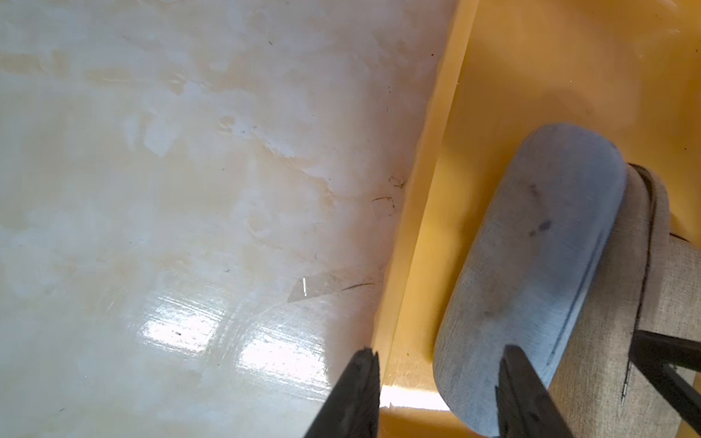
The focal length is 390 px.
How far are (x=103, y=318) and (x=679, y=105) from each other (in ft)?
1.193

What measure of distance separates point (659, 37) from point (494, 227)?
0.597ft

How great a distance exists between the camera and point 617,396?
20.6 centimetres

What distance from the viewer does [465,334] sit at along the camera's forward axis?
205mm

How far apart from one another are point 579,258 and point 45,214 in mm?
249

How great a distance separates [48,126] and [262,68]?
3.72 inches

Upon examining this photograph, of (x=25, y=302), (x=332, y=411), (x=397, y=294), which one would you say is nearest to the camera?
(x=332, y=411)

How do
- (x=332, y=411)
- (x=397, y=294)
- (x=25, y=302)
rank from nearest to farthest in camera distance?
(x=332, y=411), (x=397, y=294), (x=25, y=302)

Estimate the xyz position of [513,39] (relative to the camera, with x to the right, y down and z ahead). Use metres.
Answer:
(0.099, -0.103, 0.211)

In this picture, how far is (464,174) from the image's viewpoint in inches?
8.71

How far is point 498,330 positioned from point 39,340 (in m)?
0.213

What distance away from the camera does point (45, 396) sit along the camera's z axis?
223 millimetres

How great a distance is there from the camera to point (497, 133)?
21.9cm

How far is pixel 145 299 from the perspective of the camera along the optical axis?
8.64 inches

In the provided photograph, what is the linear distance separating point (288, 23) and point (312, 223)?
0.326 ft

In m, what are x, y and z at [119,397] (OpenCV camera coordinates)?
(-0.105, 0.076, 0.226)

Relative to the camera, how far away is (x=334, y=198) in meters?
0.219

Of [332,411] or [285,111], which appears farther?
[285,111]

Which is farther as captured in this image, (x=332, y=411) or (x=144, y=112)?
(x=144, y=112)

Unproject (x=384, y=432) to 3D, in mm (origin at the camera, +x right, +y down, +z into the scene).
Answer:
(23, 110, 238)

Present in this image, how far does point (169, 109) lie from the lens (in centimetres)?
20.5

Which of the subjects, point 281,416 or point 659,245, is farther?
point 281,416

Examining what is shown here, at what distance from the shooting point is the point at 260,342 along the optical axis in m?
0.228
